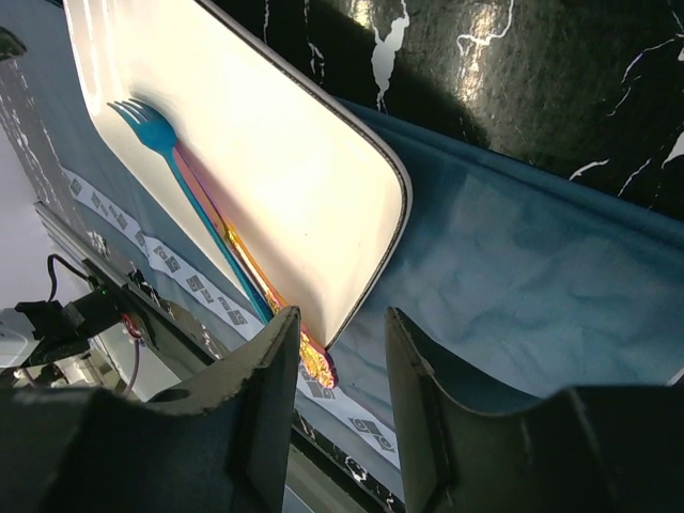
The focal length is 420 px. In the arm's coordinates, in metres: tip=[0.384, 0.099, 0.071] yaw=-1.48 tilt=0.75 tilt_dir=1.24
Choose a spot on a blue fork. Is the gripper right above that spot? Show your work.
Blue fork: at (153, 130)
Where the gripper would land: (431, 244)
Offset right in the image ≈ -0.186 m
Offset up in the image ≈ 0.023 m
Image right, in the arm's axes = (cos(yaw), sin(yaw)) = (cos(-1.48), sin(-1.48)) = (0.091, -0.996)
Image up, in the arm's axes = (-sin(yaw), cos(yaw)) = (0.996, 0.091)
Move = offset right × image right + offset up × image up = -0.186 × (0.091, -0.996) + 0.023 × (0.996, 0.091) = (0.006, 0.187) m
New position = tip + move = (0.384, 0.099) + (0.006, 0.187) = (0.390, 0.286) m
Distance to move = √(0.006² + 0.187²) = 0.187 m
Lined up (within 0.02 m)? 0.187 ≥ 0.02, so no
